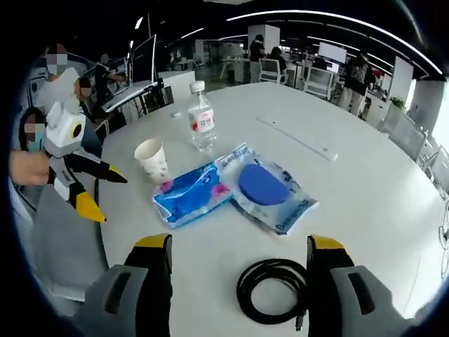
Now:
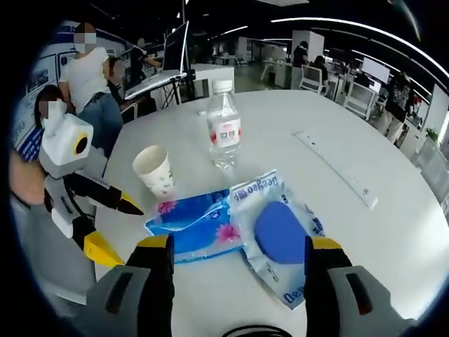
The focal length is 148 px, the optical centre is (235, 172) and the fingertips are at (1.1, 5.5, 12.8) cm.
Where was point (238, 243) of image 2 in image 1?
[229, 195]
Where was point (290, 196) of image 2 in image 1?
[261, 159]
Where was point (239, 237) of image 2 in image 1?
[229, 191]
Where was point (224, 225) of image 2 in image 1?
[215, 185]
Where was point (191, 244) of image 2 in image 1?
[193, 205]
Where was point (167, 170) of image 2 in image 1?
[163, 156]
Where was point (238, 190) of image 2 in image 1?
[220, 161]
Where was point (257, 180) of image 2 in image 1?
[232, 152]
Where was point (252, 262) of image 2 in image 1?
[243, 206]
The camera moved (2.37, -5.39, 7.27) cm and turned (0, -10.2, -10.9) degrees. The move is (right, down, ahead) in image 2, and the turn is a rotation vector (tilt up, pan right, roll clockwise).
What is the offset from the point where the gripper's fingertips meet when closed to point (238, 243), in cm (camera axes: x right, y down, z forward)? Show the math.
Match in image 1: (229, 195)
Lens distortion: too large to triangulate
Estimated depth ≈ 17.9 cm
Right of the camera ≈ 0.3 cm
Down from the camera ≈ 9.4 cm
Offset = (right, down, depth) - fingertips = (0.3, 9.4, 17.9) - (1.1, 5.5, 12.8) = (-0.8, 3.9, 5.1) cm
Between the fingers? no
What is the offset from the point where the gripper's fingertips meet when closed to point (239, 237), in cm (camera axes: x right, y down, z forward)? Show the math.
Match in image 1: (229, 191)
Lens distortion: too large to triangulate
Estimated depth ≈ 18.5 cm
Right of the camera ≈ 0.5 cm
Down from the camera ≈ 8.8 cm
Offset = (right, down, depth) - fingertips = (0.5, 8.8, 18.5) - (1.1, 5.5, 12.8) = (-0.6, 3.3, 5.7) cm
Between the fingers? no
